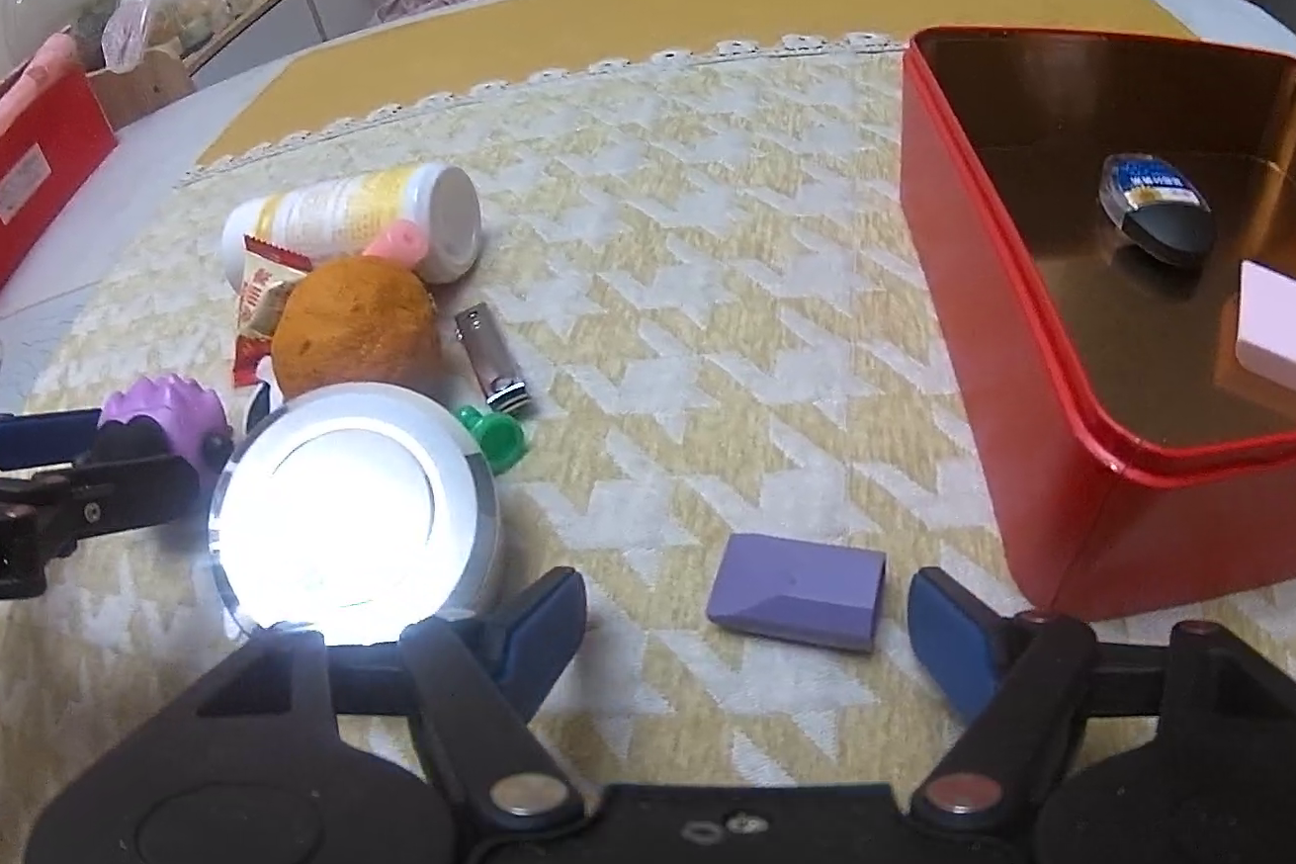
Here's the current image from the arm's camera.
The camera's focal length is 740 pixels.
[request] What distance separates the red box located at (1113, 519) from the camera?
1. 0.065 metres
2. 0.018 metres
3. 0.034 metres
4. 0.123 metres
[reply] 4.
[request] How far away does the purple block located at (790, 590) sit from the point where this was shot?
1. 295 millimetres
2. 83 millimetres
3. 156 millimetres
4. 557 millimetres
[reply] 3.
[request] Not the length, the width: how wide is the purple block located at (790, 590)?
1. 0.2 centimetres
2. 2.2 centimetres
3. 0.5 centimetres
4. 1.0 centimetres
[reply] 2.
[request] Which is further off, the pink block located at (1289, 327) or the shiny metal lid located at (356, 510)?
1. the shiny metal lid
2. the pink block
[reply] 2.
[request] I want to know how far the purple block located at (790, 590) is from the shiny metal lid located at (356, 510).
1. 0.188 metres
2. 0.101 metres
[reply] 2.
